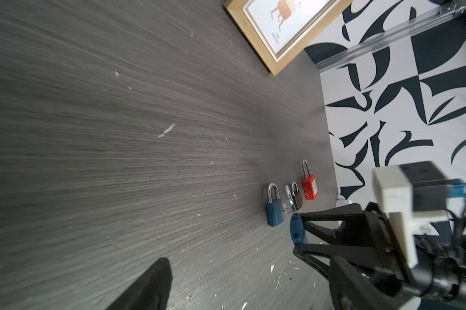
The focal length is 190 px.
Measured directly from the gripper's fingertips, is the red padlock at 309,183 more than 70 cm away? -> No.
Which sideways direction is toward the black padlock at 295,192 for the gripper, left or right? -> Right.
